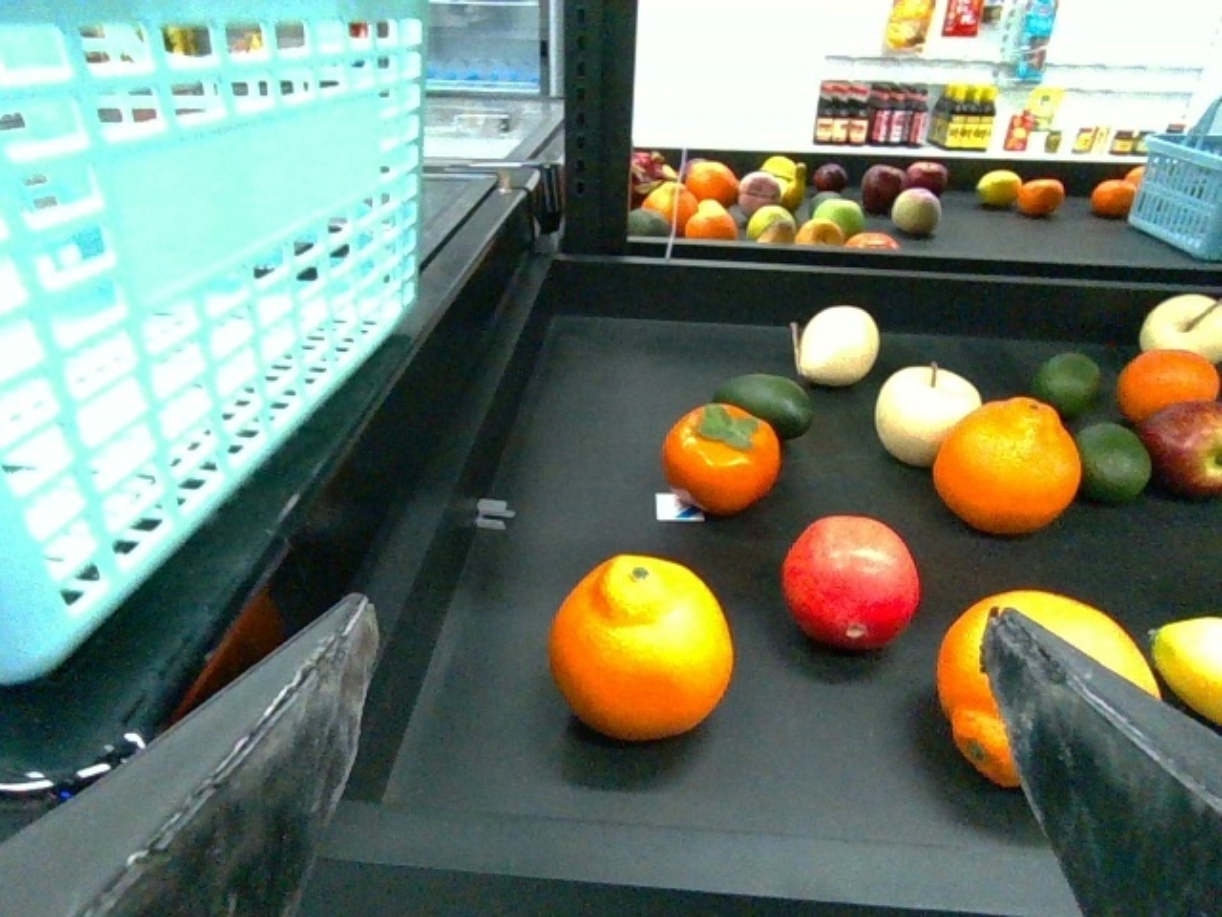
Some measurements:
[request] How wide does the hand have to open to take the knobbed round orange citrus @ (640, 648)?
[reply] Roughly 0.100 m.
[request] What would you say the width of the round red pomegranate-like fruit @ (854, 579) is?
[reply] Roughly 0.085 m.
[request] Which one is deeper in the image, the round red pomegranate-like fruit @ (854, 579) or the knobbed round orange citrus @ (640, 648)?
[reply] The round red pomegranate-like fruit.
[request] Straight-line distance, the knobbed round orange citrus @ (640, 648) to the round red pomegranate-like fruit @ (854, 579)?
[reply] Roughly 0.149 m.
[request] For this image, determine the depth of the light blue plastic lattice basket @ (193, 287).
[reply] Roughly 0.245 m.
